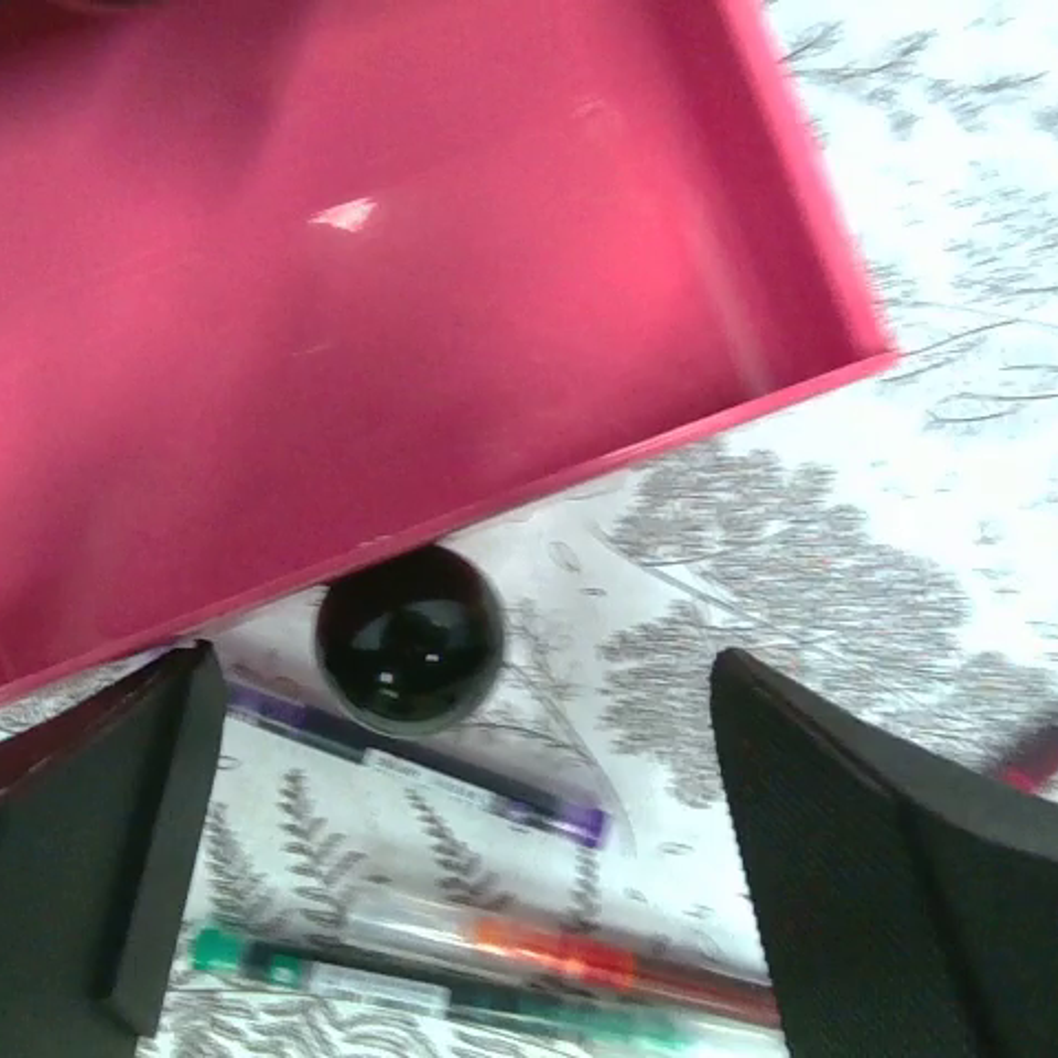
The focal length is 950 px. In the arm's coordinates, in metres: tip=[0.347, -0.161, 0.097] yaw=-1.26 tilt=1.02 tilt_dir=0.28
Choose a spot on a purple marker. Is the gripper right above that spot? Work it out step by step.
Purple marker: pixel (479, 787)
Spot straight below the gripper: (460, 658)
Gap right in the image ≈ 0.009 m
Gap up in the image ≈ -0.028 m
Image right, in the arm's axes = (cos(yaw), sin(yaw)) = (cos(-1.26), sin(-1.26)) = (0.306, -0.952)
Image up, in the arm's axes = (-sin(yaw), cos(yaw)) = (0.952, 0.306)
Move = gap right × image right + gap up × image up = 0.009 × (0.306, -0.952) + (-0.028) × (0.952, 0.306) = (-0.024, -0.017) m
Target = tip + move = (0.347, -0.161) + (-0.024, -0.017) = (0.323, -0.178) m
Distance to move = √((-0.024)² + (-0.017)²) = 0.029 m
Lined up (within 0.02 m)? 0.029 ≥ 0.02, so no
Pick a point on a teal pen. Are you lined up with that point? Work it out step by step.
Teal pen: pixel (336, 975)
Spot straight below the gripper: (460, 658)
Gap right in the image ≈ -0.024 m
Gap up in the image ≈ -0.071 m
Image right, in the arm's axes = (cos(yaw), sin(yaw)) = (cos(-1.26), sin(-1.26)) = (0.306, -0.952)
Image up, in the arm's axes = (-sin(yaw), cos(yaw)) = (0.952, 0.306)
Move = gap right × image right + gap up × image up = -0.024 × (0.306, -0.952) + (-0.071) × (0.952, 0.306) = (-0.075, 0.001) m
Target = tip + move = (0.347, -0.161) + (-0.075, 0.001) = (0.272, -0.160) m
Distance to move = √((-0.075)² + 0.001²) = 0.075 m
Lined up (within 0.02 m)? 0.075 ≥ 0.02, so no
